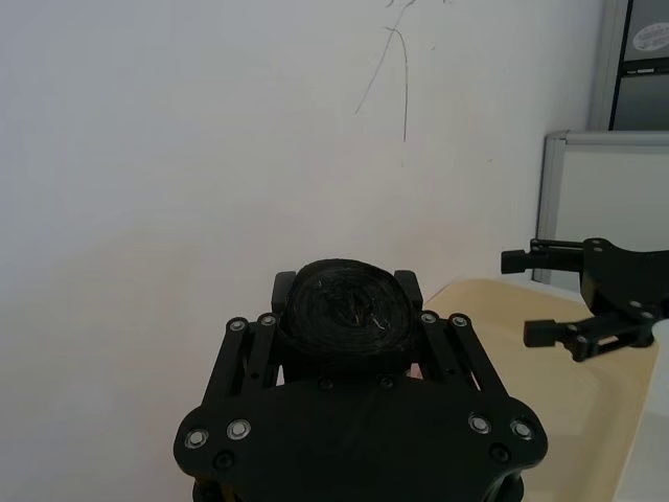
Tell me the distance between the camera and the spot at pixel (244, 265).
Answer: 33.1 cm.
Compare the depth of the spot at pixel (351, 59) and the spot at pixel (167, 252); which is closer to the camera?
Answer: The spot at pixel (167, 252).
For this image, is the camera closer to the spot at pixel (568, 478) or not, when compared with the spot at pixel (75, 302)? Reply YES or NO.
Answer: NO.
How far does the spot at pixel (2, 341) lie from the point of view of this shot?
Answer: 22.5 cm.
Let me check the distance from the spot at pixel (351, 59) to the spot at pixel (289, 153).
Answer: 10.6 cm.
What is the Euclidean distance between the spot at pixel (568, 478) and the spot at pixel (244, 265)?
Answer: 37.2 cm.
